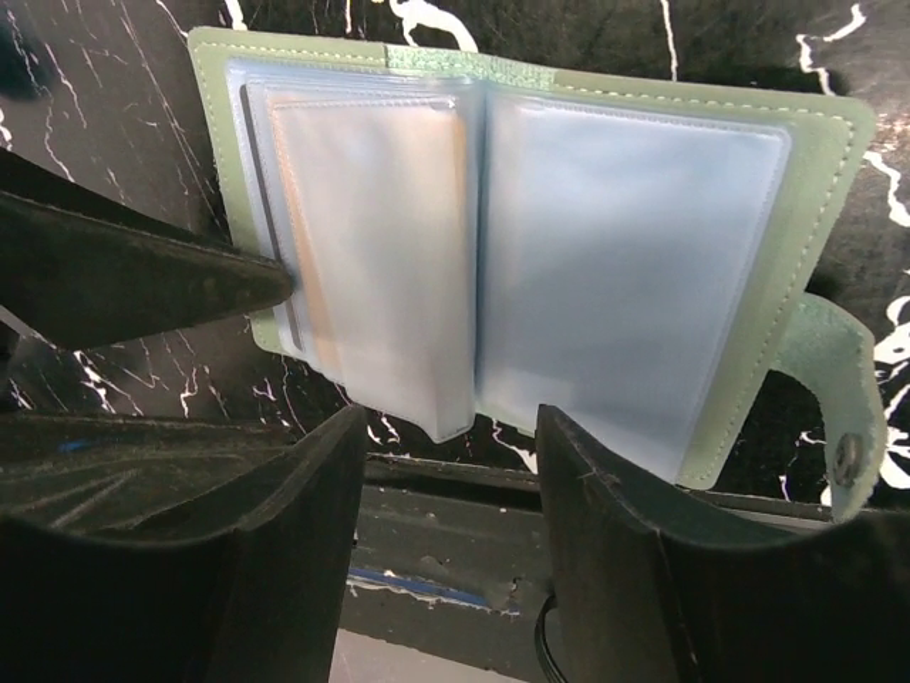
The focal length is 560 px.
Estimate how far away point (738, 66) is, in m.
0.110
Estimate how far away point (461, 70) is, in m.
0.126
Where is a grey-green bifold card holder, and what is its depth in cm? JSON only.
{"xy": [506, 238], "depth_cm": 13.5}
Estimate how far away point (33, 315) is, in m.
0.155
